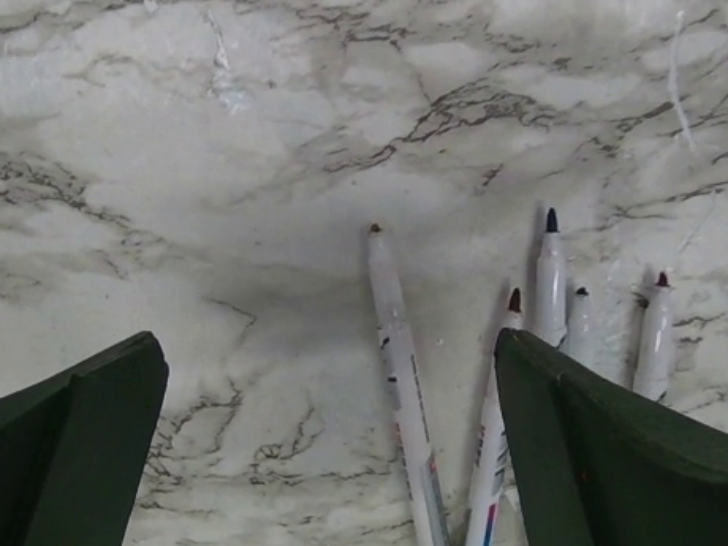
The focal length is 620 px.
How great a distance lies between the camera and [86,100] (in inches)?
6.77

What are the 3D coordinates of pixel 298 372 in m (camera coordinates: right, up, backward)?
(-0.021, -0.032, -0.197)

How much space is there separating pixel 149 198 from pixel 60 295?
1.66 inches

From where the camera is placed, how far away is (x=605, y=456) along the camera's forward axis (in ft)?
0.290

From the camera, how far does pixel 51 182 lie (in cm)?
17.8

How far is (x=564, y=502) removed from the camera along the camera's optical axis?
106mm

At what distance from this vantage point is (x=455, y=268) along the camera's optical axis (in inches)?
7.42

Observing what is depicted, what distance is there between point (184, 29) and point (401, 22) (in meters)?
0.059

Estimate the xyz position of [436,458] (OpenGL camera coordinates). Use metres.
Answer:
(0.024, -0.062, -0.208)

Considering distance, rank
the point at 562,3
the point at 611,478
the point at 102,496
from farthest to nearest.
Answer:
the point at 562,3, the point at 102,496, the point at 611,478

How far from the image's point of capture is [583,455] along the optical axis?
0.097m

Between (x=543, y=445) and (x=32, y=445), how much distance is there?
86mm

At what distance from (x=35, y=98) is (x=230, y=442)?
119 mm

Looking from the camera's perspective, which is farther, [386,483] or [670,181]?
[386,483]

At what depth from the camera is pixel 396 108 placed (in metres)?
0.175

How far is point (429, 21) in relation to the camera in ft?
0.552

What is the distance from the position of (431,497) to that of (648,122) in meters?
0.135

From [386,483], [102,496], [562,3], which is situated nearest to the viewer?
[102,496]

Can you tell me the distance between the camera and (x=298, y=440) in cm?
20.4

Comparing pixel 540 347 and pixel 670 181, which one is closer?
pixel 540 347

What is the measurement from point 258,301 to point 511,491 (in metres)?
0.108

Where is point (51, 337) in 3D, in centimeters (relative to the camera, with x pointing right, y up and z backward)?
(-9.8, -2.0, -19.2)

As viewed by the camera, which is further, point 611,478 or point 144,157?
point 144,157
